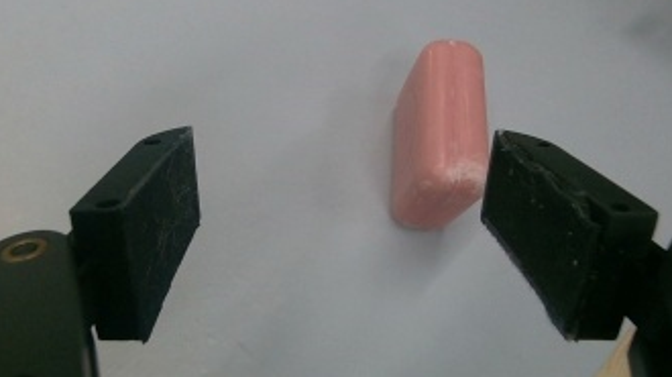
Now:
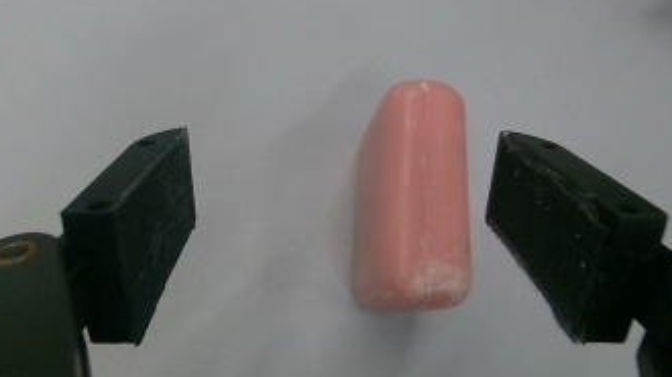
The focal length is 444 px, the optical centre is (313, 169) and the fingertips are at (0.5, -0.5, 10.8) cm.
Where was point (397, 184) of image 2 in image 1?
[432, 108]
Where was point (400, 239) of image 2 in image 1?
[436, 143]
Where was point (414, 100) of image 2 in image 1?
[444, 54]
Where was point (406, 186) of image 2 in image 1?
[439, 109]
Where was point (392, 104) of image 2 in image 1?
[426, 58]
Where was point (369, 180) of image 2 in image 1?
[407, 119]
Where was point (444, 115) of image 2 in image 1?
[468, 64]
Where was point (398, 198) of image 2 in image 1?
[433, 117]
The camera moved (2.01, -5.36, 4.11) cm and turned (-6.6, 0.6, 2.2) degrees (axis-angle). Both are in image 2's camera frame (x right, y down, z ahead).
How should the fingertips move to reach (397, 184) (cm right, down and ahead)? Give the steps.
In image 1: (432, 108)
Lens distortion: small
With the camera's turn undone = (432, 108) rotated by (6.6, -0.6, -2.2) degrees = (426, 50)
Disparity in y = 50 − 184 = -134 px
Pixels from centre = 50 − 169 = -119 px
Depth = (focal length × move down − pixels from centre × move ahead) ÷ disparity = (444 × (-5.36) − (-119) × 4.11) ÷ (-134) = (-2379.84 − (-489.09)) ÷ (-134) = -1890.75 ÷ (-134) = 14.1 cm
Right of the camera = (x − centre x) × depth ÷ focal length = (397 − 313) × 14.1 ÷ 444 = 2.7 cm
Down from the camera = (y − centre y) × depth ÷ focal length = (184 − 169) × 14.1 ÷ 444 = 0.5 cm
From the fingertips = (right, down, depth) − fingertips = (2.7, 0.5, 14.1) − (0.5, -0.5, 10.8) = (2.2, 1.0, 3.3) cm
Between the fingers? no
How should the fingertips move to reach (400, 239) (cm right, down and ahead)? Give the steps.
In image 1: (436, 143)
Lens distortion: small
With the camera's turn undone = (436, 143) rotated by (6.6, -0.6, -2.2) degrees = (431, 87)
Disparity in y = 87 − 239 = -152 px
Pixels from centre = 87 − 169 = -82 px
Depth = (focal length × move down − pixels from centre × move ahead) ÷ disparity = (444 × (-5.36) − (-82) × 4.11) ÷ (-152) = (-2379.84 − (-337.02)) ÷ (-152) = -2042.82 ÷ (-152) = 13.4 cm
Right of the camera = (x − centre x) × depth ÷ focal length = (400 − 313) × 13.4 ÷ 444 = 2.6 cm
Down from the camera = (y − centre y) × depth ÷ focal length = (239 − 169) × 13.4 ÷ 444 = 2.1 cm
From the fingertips = (right, down, depth) − fingertips = (2.6, 2.1, 13.4) − (0.5, -0.5, 10.8) = (2.1, 2.6, 2.6) cm
Between the fingers? no
